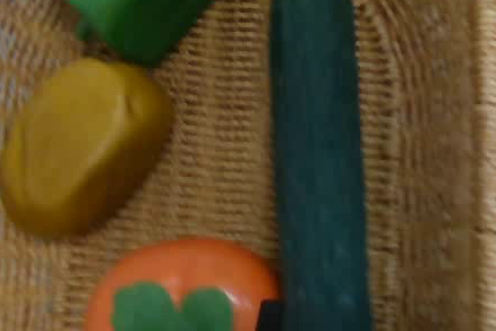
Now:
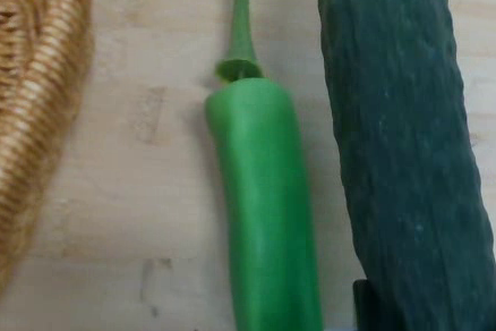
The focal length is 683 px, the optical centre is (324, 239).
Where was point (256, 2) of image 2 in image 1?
out of view
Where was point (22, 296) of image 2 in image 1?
hidden
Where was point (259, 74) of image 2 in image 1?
out of view
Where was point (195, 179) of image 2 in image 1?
out of view
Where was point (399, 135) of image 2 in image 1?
out of view
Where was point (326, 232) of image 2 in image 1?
out of view
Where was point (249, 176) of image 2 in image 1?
out of view
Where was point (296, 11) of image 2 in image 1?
out of view
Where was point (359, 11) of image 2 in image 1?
out of view
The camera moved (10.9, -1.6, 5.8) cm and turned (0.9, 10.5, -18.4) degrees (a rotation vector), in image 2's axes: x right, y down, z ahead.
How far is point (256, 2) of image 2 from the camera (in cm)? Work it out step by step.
Match in image 1: out of view, so can't triangulate
Depth: about 26.7 cm
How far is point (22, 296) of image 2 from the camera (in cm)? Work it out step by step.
Match in image 1: hidden, so can't triangulate
Depth: about 23.9 cm
